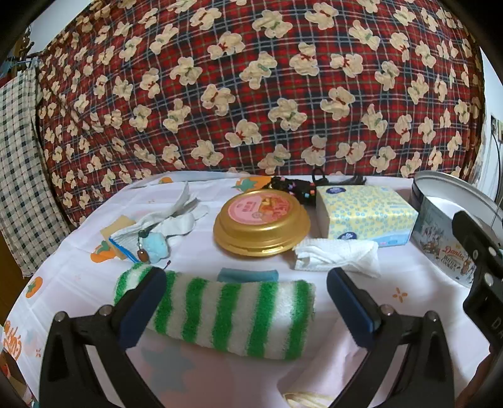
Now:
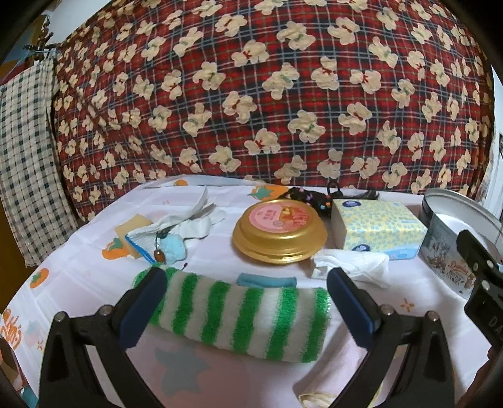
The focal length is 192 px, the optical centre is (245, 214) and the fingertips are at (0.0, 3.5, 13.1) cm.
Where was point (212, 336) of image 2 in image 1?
[193, 334]
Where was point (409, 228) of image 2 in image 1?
[398, 213]
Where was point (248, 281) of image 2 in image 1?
[228, 276]
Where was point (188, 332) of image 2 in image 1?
[170, 330]
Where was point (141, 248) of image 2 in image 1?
[125, 249]
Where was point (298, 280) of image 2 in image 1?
[280, 273]
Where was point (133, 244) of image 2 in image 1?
[117, 245]
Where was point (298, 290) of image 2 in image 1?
[278, 284]
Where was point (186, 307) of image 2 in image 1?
[166, 305]
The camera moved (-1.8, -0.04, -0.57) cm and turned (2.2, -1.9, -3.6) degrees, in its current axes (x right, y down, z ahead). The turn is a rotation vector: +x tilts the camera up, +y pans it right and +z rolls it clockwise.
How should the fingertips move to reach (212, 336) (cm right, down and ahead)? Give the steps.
In image 1: (193, 334)
Lens distortion: too large to triangulate
Depth by eye ≈ 13.8 cm
Right of the camera ≈ -2.8 cm
Down from the camera ≈ 10.4 cm
Offset = (right, down, depth) - fingertips = (-2.8, 10.4, 13.8) - (0.0, 3.5, 13.1) = (-2.8, 6.9, 0.7) cm
Would the fingertips close on that exact spot? no
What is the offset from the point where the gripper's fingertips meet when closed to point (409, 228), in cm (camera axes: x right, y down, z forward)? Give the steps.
In image 1: (398, 213)
Lens distortion: too large to triangulate
Depth by eye ≈ 17.9 cm
Right of the camera ≈ 20.9 cm
Down from the camera ≈ 1.7 cm
Offset = (right, down, depth) - fingertips = (20.9, 1.7, 17.9) - (0.0, 3.5, 13.1) = (20.9, -1.8, 4.8) cm
Would the fingertips close on that exact spot? no
